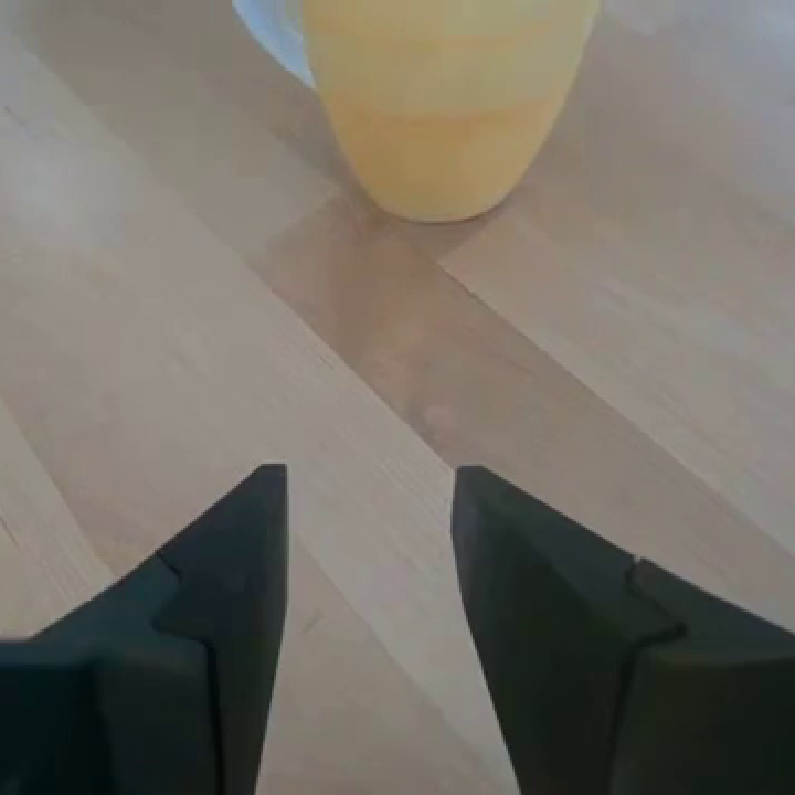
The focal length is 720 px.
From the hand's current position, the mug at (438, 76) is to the right.
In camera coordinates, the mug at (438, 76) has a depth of nineteen centimetres.
